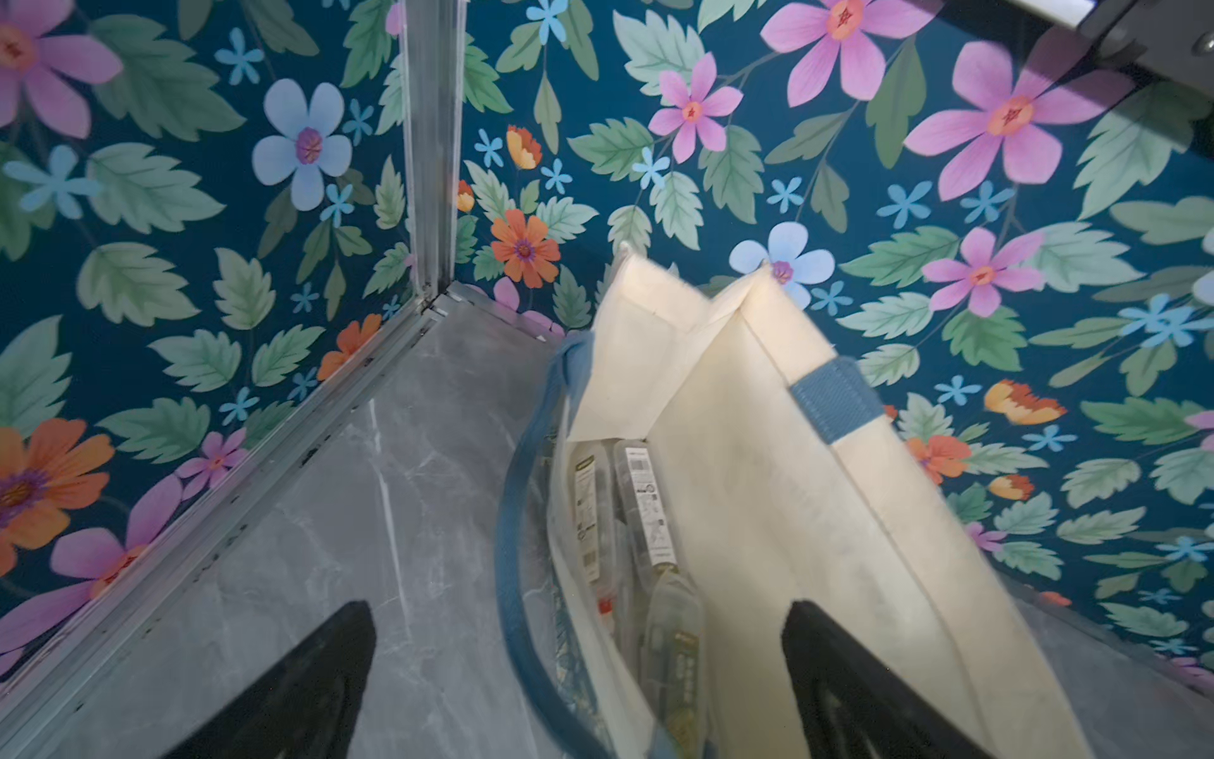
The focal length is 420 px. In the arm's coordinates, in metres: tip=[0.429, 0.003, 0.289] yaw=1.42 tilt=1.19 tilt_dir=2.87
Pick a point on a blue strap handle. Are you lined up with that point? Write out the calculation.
Blue strap handle: pixel (571, 362)
Spot straight below the gripper: (473, 721)
Offset right in the picture ≈ 0.005 m
Offset up in the picture ≈ 0.114 m
Picture right, in the arm's axes = (cos(yaw), sin(yaw)) = (cos(1.42), sin(1.42)) = (0.150, 0.989)
Picture up, in the arm's axes = (-sin(yaw), cos(yaw)) = (-0.989, 0.150)
Move = offset right * picture right + offset up * picture up = 0.005 * (0.150, 0.989) + 0.114 * (-0.989, 0.150) = (-0.112, 0.022) m
Goal = tip + move = (0.429, 0.003) + (-0.112, 0.022) = (0.317, 0.025) m
Length of the move = sqrt((-0.112)^2 + 0.022^2) = 0.114 m
Lined up (within 0.02 m)? 0.114 >= 0.02, so no
